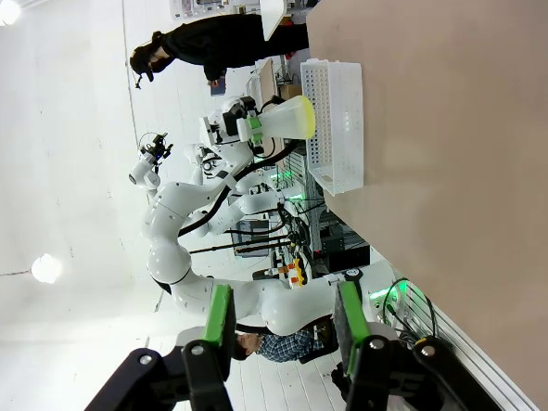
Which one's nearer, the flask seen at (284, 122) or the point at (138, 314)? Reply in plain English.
Of the flask seen at (284, 122) and the point at (138, 314), nearest the camera position is the flask seen at (284, 122).
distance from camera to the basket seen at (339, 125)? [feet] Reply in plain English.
Relative to the camera, the basket seen at (339, 125) sits at a depth of 2.2 ft.
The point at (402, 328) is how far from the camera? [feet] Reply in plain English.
The point at (402, 328) has a depth from the camera of 2.8 ft.
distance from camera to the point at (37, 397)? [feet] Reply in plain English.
The distance between the lens and the point at (37, 397) is 8.7 ft.
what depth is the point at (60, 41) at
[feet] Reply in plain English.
From the viewpoint of this photo, the point at (60, 41) is 11.5 ft away.
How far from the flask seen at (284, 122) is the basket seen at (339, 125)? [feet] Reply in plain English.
The distance from the basket seen at (339, 125) to the flask seen at (284, 122) is 0.4 ft.
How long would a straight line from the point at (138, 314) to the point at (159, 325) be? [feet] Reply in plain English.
The real-world distance between the point at (138, 314) and the point at (159, 325) is approximately 1.5 ft.
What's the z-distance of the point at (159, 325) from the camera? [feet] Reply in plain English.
The depth of the point at (159, 325) is 13.3 ft.
